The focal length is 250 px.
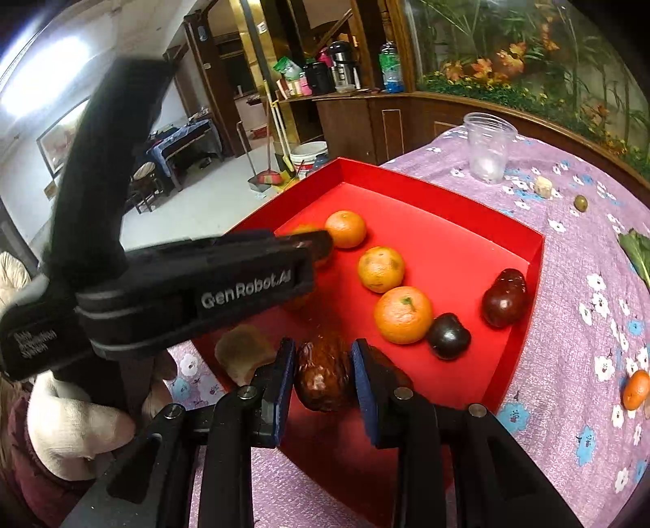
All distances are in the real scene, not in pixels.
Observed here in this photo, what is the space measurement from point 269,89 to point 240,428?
213.3cm

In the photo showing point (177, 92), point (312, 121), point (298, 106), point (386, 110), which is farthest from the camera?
point (177, 92)

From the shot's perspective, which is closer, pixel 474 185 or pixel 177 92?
pixel 474 185

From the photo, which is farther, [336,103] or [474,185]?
[336,103]

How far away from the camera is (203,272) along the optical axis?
0.199ft

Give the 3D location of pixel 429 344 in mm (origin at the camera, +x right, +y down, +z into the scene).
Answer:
(66, 39, 139)

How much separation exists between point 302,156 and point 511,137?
5.411 ft

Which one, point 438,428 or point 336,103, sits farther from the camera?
point 336,103

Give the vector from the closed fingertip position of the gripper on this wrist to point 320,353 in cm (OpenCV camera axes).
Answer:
(-0.2, -0.4, -2.3)

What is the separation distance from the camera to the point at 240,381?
0.408 ft

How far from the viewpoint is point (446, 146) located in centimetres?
34.2

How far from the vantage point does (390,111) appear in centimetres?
110.6

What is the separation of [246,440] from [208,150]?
13.967 ft

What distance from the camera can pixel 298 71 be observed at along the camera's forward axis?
1277mm

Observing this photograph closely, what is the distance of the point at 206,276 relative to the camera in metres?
0.061

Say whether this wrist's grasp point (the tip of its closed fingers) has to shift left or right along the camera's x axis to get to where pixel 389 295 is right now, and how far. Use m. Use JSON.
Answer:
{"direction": "right", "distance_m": 0.040}

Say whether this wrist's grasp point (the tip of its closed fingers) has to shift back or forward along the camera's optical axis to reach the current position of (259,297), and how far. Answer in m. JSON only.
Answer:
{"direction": "back", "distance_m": 0.052}

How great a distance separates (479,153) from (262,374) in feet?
1.138

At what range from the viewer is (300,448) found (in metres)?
0.121

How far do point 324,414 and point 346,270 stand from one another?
110mm

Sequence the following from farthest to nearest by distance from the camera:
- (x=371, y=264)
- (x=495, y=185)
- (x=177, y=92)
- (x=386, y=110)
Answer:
(x=177, y=92)
(x=386, y=110)
(x=495, y=185)
(x=371, y=264)

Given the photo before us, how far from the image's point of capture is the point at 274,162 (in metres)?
2.093

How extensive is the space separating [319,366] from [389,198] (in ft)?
0.680

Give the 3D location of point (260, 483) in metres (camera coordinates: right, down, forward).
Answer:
(-0.036, 0.122, 0.109)

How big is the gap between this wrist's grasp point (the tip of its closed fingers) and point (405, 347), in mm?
57

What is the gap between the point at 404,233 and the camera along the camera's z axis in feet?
0.705

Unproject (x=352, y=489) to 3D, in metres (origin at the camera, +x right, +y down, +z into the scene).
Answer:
(0.017, 0.115, 0.100)
